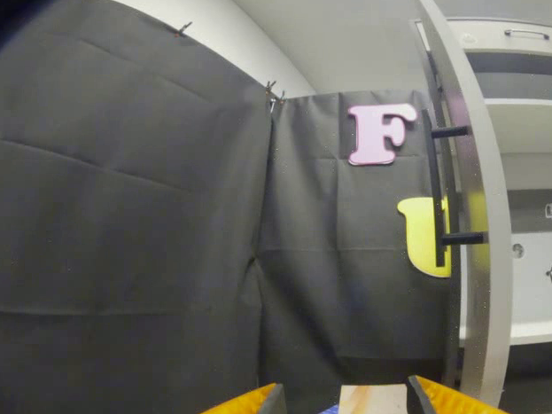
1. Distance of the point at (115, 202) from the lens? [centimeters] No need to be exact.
68 cm.
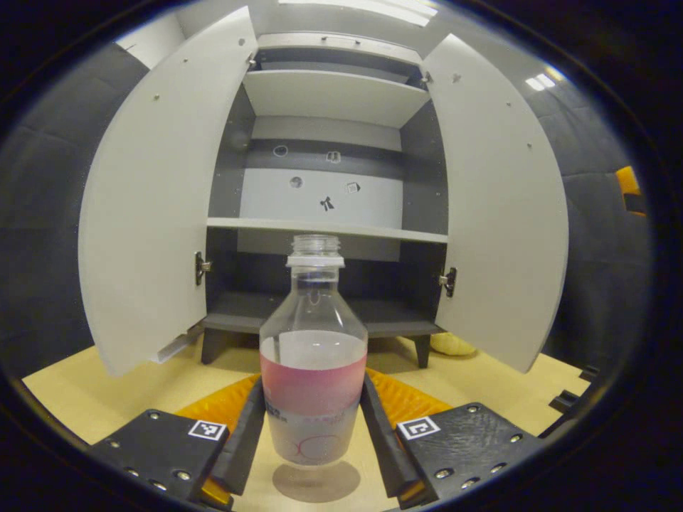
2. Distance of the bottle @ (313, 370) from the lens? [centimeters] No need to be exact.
9 cm.
